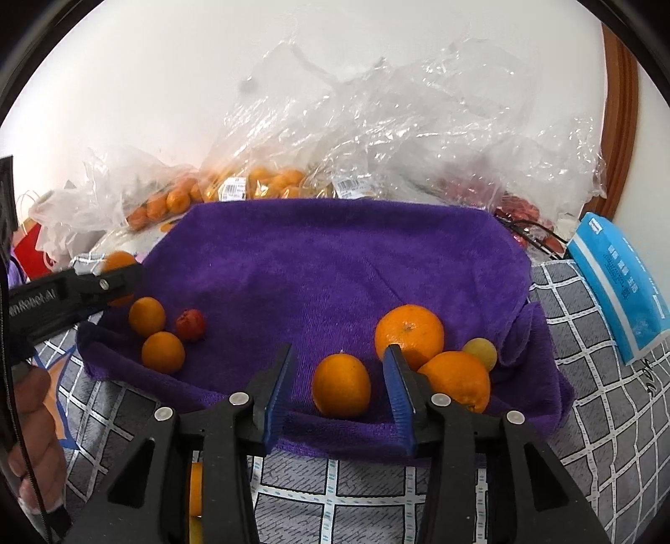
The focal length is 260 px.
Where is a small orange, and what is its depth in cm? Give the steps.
Position in the image: (341, 384)
Edges: (311, 385), (371, 385)
Apparent size = 371 − 311 = 60 px
Actual size ≈ 3.0 cm
Distance = focal length × actual size / apparent size = 260 × 3.0 / 60 = 13.0 cm
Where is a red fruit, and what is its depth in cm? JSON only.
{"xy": [191, 324], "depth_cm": 16.3}
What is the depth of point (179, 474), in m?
0.05
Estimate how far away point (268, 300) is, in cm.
19.8
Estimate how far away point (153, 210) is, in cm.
31.7
